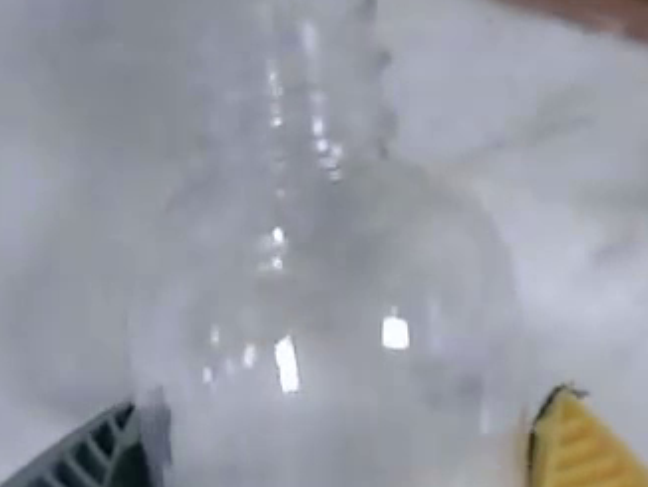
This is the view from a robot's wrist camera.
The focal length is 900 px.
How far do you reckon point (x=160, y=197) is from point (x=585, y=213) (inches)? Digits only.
2.3

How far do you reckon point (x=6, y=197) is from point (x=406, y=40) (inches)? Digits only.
2.2

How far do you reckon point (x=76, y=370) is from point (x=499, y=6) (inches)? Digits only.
3.0

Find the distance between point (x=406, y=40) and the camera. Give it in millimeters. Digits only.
116

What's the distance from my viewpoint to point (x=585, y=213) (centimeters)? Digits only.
12.9

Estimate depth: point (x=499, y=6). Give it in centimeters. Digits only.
11.6

